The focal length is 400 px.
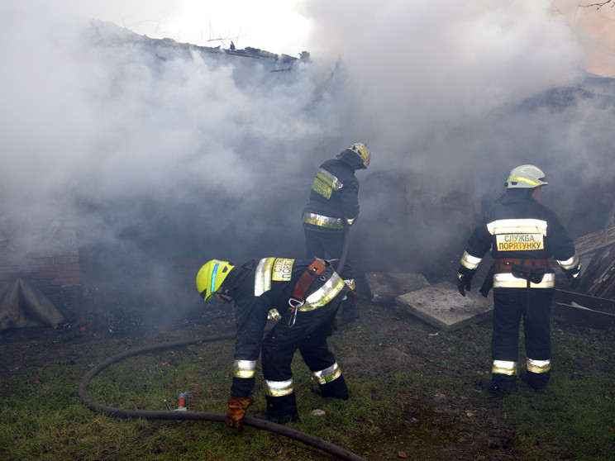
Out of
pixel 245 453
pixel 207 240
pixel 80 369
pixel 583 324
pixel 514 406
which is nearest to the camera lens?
pixel 245 453

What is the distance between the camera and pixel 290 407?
3.24m

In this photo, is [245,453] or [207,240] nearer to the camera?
[245,453]

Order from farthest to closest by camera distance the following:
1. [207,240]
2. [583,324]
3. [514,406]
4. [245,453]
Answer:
[207,240], [583,324], [514,406], [245,453]

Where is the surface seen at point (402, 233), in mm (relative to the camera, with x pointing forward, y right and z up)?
(7359, 1769, -54)

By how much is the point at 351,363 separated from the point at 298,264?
1.67 meters

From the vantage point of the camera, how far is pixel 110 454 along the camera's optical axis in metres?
2.97

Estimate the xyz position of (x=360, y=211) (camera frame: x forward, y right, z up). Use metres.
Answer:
(7.40, 0.99, 0.35)

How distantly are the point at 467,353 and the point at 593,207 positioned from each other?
4.78 metres

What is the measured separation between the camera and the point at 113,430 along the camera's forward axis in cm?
319

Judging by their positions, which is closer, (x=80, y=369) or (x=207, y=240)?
(x=80, y=369)

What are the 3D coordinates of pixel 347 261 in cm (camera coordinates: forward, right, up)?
(564, 57, -44)

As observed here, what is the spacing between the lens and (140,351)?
179 inches

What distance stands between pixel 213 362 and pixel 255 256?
9.25 feet

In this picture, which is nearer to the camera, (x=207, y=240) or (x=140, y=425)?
(x=140, y=425)

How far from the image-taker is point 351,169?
18.3ft

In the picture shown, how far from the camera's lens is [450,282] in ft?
22.2

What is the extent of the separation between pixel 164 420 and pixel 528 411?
3.13 meters

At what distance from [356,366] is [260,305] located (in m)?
1.83

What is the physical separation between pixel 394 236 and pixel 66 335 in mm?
5377

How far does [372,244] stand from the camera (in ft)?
24.3

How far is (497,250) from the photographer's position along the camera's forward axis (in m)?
3.89

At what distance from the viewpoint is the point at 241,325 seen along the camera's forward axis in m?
3.03
